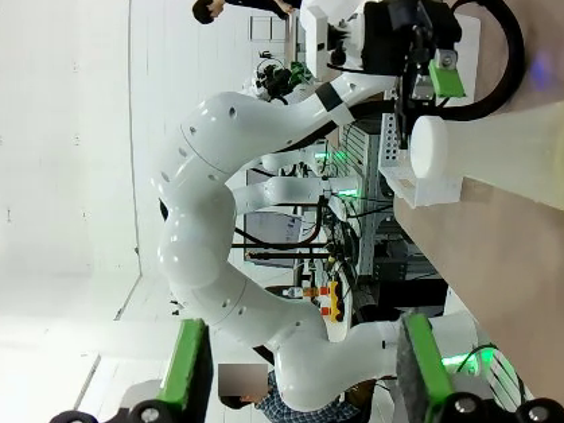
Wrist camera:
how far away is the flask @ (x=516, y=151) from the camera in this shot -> It's 37.0 cm away.
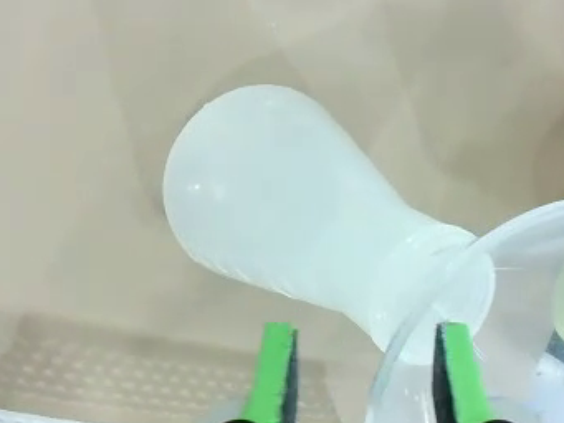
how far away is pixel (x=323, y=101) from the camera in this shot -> It's 33.2 cm away.
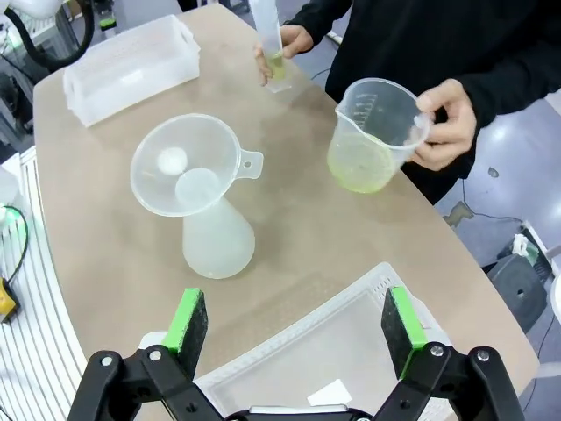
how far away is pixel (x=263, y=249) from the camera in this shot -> It's 45.8 cm away.
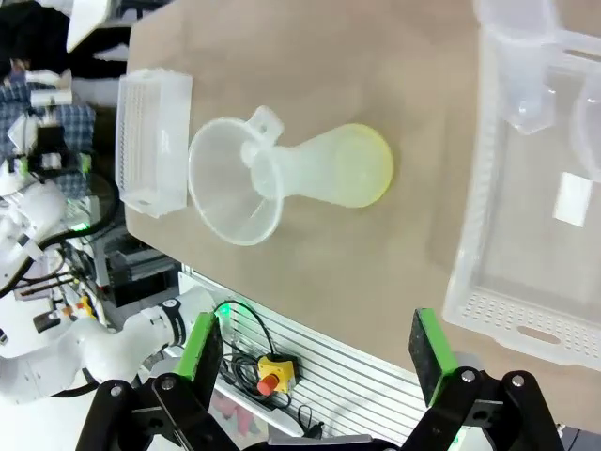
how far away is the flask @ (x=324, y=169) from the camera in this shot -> It's 31.1 cm away.
